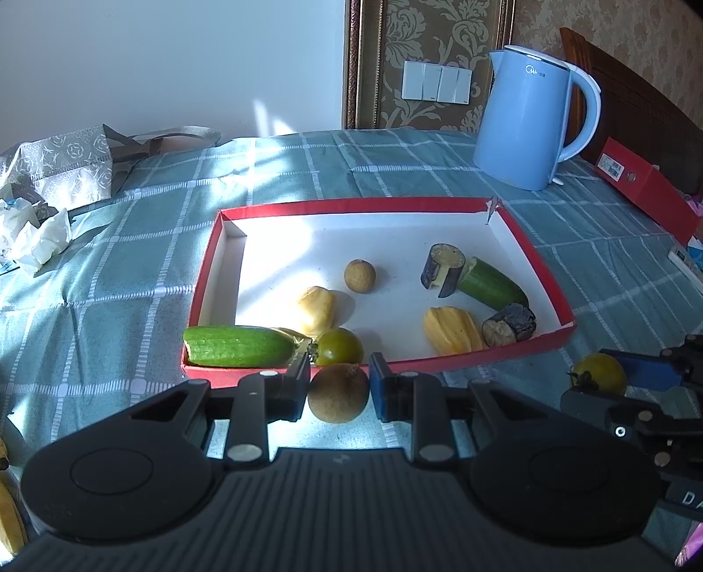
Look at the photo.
Verify: the spot at (172, 247) has smaller depth from the camera than the spot at (204, 56). Reply YES or NO. -> YES.
Estimate the camera's range to the spot at (393, 219). In inches, please. -> 13.9
Is the gap between the camera and the spot at (201, 140) smaller than 50 in? Reply YES or NO. -> YES.
Which sits further from the lens, the spot at (189, 353) or the spot at (601, 182)? -> spot at (601, 182)
distance camera the spot at (234, 151)
In inches, please. -> 20.1
